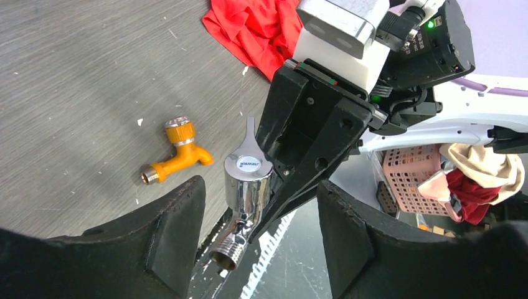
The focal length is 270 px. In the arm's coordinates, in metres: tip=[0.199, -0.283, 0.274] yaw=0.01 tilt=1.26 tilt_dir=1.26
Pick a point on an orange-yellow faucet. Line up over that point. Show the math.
Orange-yellow faucet: pixel (191, 154)
Going straight down, the gripper lands at: (257, 183)
Gap right in the image ≈ 0.083 m (as if seen from straight overhead; perspective puts the point's pixel left of the landing spot)
Gap up in the image ≈ 0.073 m
Image right, in the arm's axes = (cos(yaw), sin(yaw)) = (cos(0.01), sin(0.01)) = (1.000, 0.010)
Image up, in the arm's axes = (-sin(yaw), cos(yaw)) = (-0.010, 1.000)
Move = gap right × image right + gap up × image up = 0.083 × (1.000, 0.010) + 0.073 × (-0.010, 1.000) = (0.082, 0.074) m
Goal = tip + move = (0.199, -0.283) + (0.082, 0.074) = (0.281, -0.209) m
Distance to move = √(0.082² + 0.074²) = 0.110 m
Lined up to begin with (within 0.02 m)? 0.110 ≥ 0.02, so no
